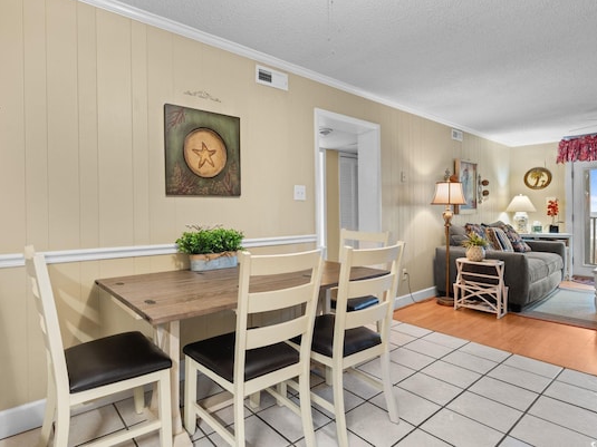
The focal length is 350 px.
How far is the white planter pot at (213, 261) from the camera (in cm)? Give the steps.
Edge pixels: (189, 263), (237, 260)
Actual size ≈ 30.8 cm
Apparent size = √((237 - 189)² + (263 - 260)²) = 48 px
Distance from the camera = focal length · actual size / apparent size = 350 · 30.8 / 48 = 224.6 cm
